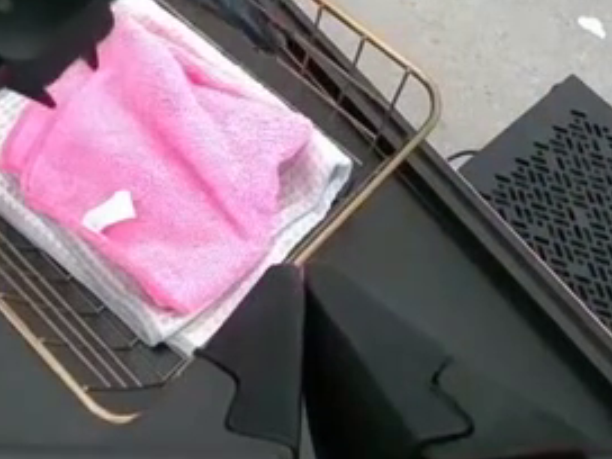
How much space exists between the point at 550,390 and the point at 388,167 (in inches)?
6.26

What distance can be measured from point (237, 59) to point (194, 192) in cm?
12.9

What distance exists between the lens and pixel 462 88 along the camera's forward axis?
144.6 centimetres

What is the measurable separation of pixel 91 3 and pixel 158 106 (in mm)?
166

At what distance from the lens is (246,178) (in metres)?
0.42

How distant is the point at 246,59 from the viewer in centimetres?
50.4

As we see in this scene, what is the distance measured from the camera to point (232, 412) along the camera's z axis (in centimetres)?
6.3

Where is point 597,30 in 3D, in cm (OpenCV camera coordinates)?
(58.7, -40.7, 152.2)

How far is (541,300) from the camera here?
0.46 metres

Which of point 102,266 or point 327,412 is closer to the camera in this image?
point 327,412

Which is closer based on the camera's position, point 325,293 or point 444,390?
point 444,390

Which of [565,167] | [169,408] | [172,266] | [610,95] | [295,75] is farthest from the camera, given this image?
[610,95]

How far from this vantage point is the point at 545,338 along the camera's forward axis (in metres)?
0.46

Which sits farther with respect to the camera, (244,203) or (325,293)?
(244,203)

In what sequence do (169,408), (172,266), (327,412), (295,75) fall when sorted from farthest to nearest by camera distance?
(295,75) > (172,266) > (327,412) > (169,408)

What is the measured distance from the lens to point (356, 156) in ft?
1.58

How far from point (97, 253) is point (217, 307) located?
76 millimetres

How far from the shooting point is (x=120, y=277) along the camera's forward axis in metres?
0.41

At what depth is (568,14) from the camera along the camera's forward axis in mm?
1531

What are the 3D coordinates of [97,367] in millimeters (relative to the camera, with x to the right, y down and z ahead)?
(-123, 81, 425)

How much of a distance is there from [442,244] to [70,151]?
237 millimetres

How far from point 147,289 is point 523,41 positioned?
1.28 meters

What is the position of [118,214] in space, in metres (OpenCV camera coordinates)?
(-0.108, -0.008, 0.410)
